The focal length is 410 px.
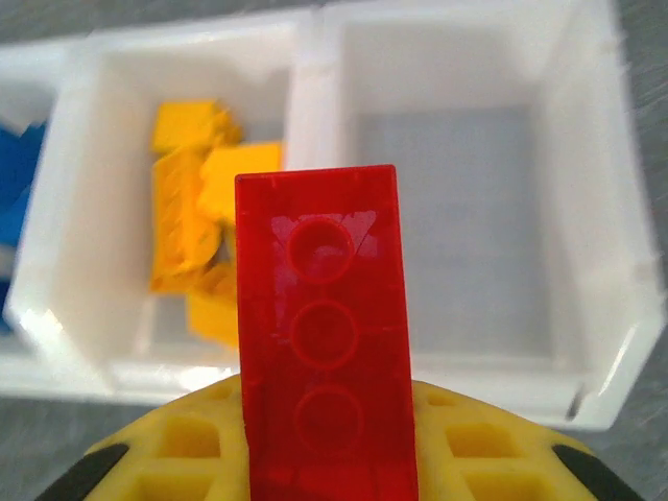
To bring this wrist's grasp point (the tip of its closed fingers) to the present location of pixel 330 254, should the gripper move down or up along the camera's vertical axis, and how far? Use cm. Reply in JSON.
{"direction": "up", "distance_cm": 3.4}

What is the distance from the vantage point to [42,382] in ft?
0.69

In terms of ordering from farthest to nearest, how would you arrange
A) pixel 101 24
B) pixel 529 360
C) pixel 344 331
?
1. pixel 101 24
2. pixel 529 360
3. pixel 344 331

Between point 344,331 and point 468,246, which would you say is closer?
point 344,331

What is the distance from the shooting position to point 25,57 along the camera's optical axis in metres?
0.21

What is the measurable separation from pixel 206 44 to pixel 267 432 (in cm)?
19.1

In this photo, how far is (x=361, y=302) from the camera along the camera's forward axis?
76 mm

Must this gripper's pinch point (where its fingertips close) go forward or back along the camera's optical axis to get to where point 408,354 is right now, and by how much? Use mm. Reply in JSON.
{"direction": "back", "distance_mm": 20}

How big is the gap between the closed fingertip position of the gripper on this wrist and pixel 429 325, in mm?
131

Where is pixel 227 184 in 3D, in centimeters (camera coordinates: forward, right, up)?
(19.6, -5.4, 3.0)

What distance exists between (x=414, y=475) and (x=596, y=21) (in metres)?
0.18

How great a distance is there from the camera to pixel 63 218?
18.0cm

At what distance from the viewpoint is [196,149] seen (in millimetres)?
222

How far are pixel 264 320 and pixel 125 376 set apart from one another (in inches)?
6.14

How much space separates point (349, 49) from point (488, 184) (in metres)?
0.10

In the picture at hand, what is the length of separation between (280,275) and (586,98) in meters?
0.15

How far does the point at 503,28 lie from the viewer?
0.594ft

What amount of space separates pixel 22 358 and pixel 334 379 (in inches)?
8.20

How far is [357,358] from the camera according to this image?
73mm

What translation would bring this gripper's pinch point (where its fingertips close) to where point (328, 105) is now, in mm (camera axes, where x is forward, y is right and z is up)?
(77, -5, 94)

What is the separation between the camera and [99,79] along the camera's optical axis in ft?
0.66

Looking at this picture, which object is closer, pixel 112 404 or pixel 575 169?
pixel 575 169

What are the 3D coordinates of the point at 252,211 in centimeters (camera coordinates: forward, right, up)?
(7.8, -1.6, 0.7)

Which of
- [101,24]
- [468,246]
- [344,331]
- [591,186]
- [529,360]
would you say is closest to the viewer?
[344,331]

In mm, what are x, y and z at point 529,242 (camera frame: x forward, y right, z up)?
(216, 102, 2)

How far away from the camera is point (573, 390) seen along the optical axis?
15.9 cm

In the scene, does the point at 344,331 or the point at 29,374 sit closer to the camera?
the point at 344,331
